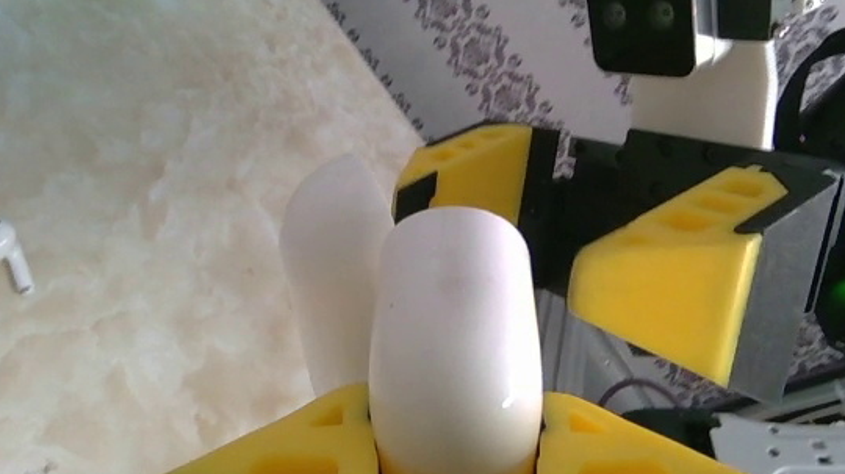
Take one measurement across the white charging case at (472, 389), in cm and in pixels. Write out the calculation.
Actual size ≈ 2.0 cm
Endpoints: (370, 389), (542, 389)
Size in pixels = 542 - 370 = 172 px
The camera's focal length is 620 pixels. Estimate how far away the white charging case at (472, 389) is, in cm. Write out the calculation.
Distance = focal length * actual size / size in pixels = 620 * 2.0 / 172 = 7.2 cm
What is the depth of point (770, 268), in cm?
13.6
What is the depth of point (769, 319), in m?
0.141
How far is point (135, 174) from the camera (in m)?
0.330
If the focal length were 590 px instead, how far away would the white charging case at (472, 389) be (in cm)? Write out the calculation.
Distance = focal length * actual size / size in pixels = 590 * 2.0 / 172 = 6.9 cm
